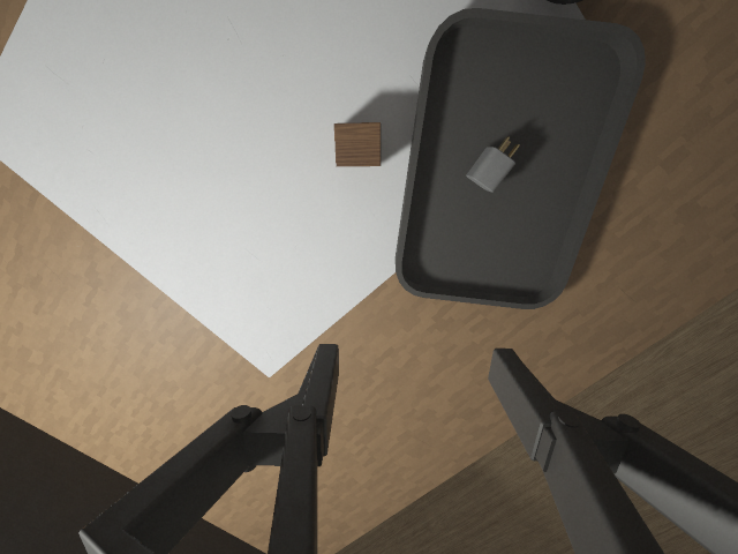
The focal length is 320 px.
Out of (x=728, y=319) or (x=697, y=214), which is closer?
(x=697, y=214)

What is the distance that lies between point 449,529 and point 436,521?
0.101 metres

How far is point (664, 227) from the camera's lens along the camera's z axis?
357 mm

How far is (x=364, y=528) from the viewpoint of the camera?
0.576 m

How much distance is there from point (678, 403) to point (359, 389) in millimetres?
1742

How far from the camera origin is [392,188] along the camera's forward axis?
1.157ft

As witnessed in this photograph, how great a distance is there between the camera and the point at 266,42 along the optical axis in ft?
1.009

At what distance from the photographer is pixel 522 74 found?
12.01 inches

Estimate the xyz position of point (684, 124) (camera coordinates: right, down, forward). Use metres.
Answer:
(0.317, -0.154, 0.318)

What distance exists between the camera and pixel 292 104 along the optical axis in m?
0.326

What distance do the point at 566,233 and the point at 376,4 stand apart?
1.000 feet

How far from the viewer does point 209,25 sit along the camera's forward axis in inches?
12.00

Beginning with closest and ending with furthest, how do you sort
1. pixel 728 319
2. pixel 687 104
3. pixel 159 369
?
pixel 687 104
pixel 159 369
pixel 728 319

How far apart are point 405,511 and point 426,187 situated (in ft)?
6.588

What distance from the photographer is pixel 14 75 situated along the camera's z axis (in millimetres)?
328

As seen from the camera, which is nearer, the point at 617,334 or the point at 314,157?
the point at 314,157

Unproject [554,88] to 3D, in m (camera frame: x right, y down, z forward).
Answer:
(0.180, -0.184, 0.308)
